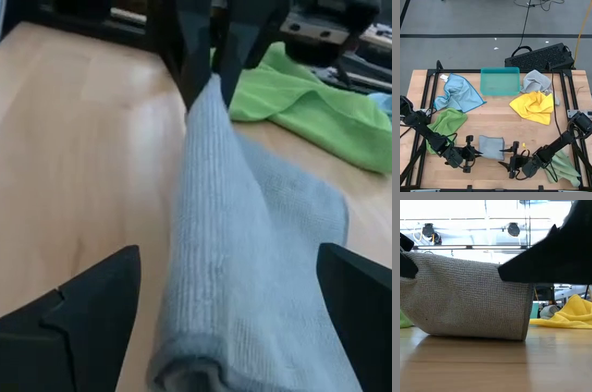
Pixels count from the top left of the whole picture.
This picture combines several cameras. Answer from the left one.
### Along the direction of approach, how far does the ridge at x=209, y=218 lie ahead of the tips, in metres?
Around 0.008 m forward.

